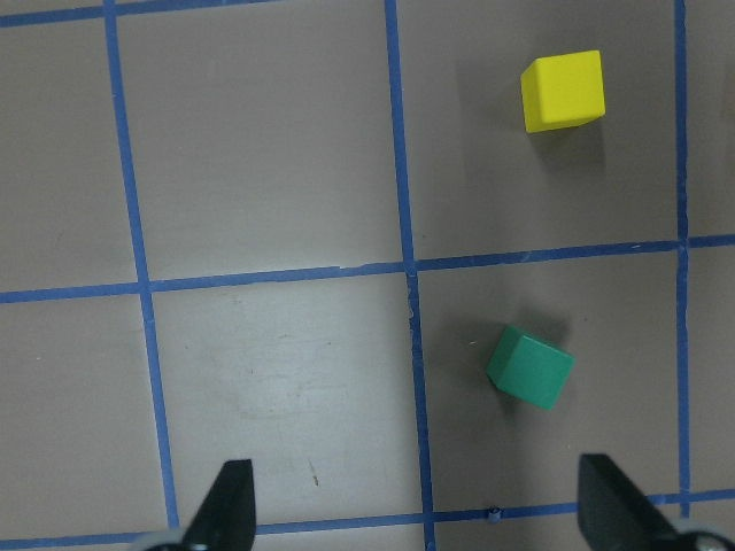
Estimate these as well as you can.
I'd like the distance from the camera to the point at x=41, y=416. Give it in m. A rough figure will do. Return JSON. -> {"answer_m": 0.50}
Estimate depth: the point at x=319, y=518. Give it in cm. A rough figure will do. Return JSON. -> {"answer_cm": 51}
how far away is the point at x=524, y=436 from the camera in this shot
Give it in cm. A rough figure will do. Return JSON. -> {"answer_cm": 49}
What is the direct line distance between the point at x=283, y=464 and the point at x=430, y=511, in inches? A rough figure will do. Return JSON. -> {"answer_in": 6}
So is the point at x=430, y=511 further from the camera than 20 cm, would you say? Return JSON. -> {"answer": true}
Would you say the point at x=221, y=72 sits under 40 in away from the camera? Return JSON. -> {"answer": true}
